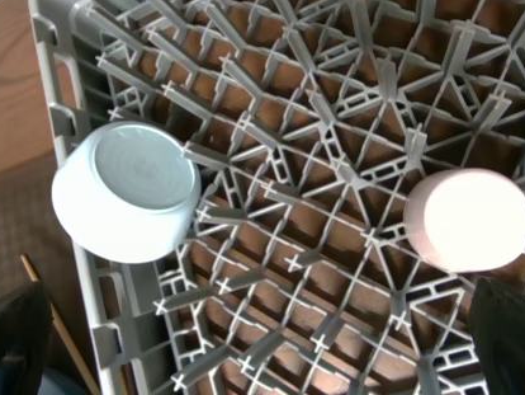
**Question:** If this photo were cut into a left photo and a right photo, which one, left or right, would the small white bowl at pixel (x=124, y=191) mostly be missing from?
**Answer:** right

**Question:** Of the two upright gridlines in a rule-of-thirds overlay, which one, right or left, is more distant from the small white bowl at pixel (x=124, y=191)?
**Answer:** right

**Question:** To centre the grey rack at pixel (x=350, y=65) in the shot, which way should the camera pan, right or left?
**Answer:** right

